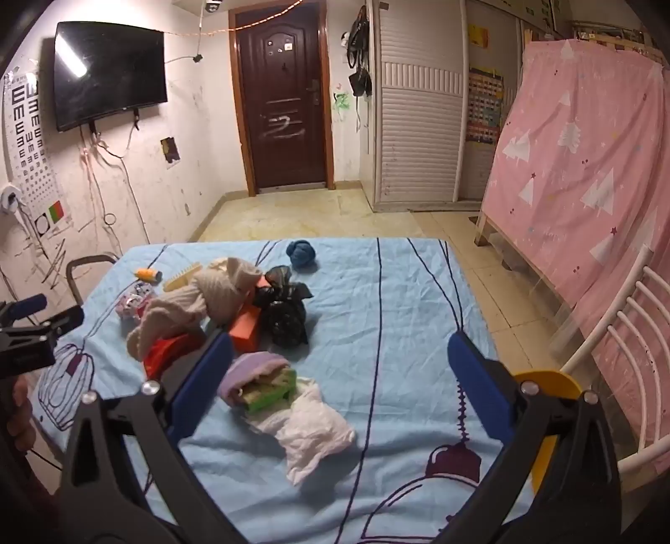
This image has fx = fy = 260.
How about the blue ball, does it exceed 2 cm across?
yep

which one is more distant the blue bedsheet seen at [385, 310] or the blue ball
the blue ball

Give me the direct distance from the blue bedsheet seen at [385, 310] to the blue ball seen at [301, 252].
12.6 cm

